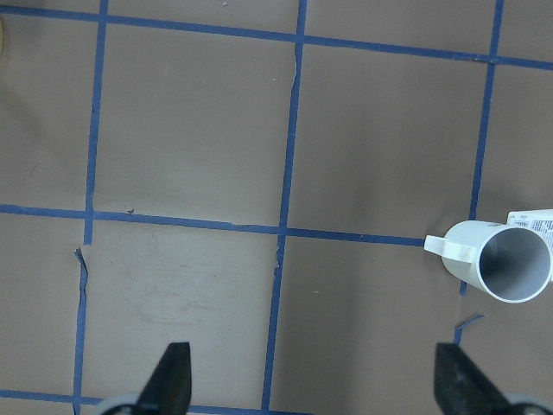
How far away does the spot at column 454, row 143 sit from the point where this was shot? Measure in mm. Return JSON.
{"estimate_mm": 508}
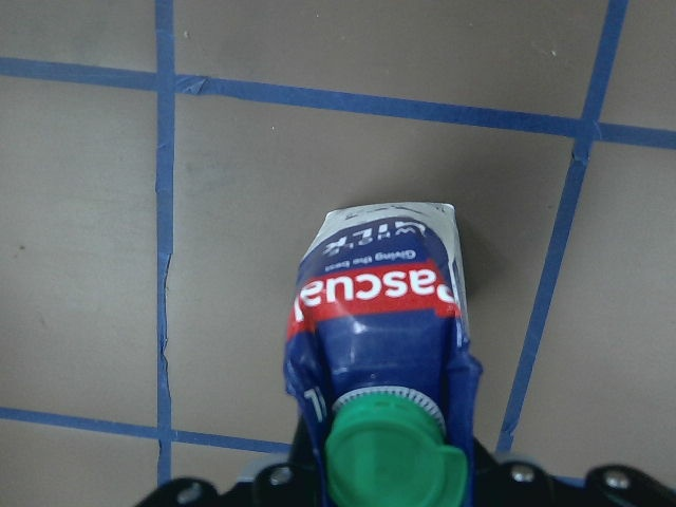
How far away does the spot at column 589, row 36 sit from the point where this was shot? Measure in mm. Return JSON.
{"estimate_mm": 258}
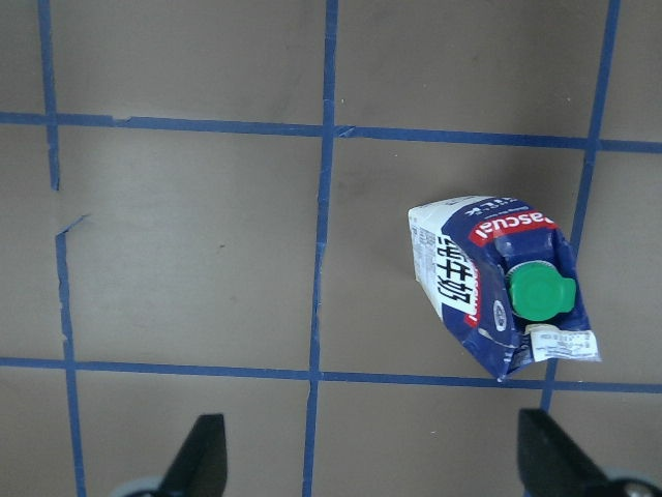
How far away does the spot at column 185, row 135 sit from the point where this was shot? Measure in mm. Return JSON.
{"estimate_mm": 429}
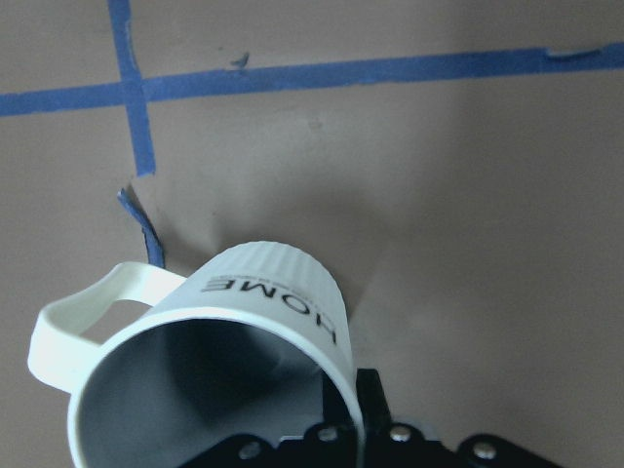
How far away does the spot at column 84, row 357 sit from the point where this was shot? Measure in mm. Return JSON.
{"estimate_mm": 141}
